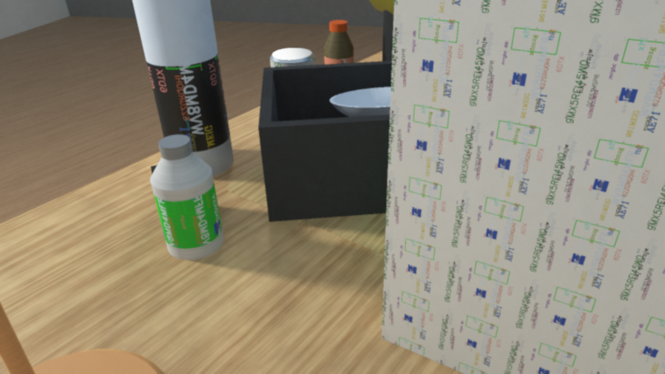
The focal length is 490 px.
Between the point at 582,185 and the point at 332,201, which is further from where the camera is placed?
the point at 332,201

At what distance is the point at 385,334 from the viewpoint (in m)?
0.417

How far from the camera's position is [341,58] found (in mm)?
833

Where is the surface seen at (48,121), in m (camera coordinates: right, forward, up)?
(-1.410, 2.440, 0.326)

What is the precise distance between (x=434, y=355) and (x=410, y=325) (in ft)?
0.105

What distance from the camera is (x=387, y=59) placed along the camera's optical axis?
84.1 cm

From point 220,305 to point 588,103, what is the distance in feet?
1.155

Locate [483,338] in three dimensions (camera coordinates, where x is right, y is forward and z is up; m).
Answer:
(0.111, 0.362, -0.112)

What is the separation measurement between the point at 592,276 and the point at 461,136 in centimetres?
11.4

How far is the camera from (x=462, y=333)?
370 millimetres

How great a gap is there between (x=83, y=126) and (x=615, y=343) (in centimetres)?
251.6

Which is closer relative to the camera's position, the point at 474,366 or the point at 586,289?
the point at 586,289

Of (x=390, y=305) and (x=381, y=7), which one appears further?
(x=381, y=7)

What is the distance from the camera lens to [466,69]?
274mm

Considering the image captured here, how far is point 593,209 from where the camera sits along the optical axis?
274mm

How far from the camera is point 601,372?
322 millimetres

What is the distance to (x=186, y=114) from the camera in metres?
0.616

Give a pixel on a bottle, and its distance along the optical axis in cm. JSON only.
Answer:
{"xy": [186, 200], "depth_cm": 48.2}
